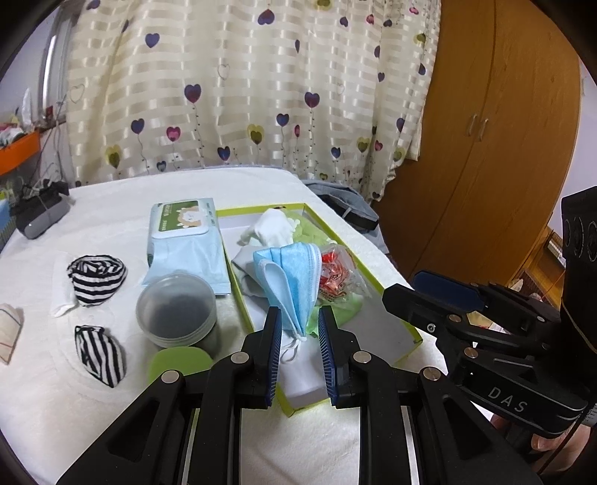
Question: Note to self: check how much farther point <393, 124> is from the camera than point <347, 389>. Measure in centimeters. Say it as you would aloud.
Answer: Seventy-one centimetres.

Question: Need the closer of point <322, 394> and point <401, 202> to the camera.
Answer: Point <322, 394>.

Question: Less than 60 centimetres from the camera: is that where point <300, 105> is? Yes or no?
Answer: No.

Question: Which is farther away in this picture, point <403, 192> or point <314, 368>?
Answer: Point <403, 192>.

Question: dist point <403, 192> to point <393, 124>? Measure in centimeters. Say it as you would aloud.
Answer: Thirty-three centimetres.

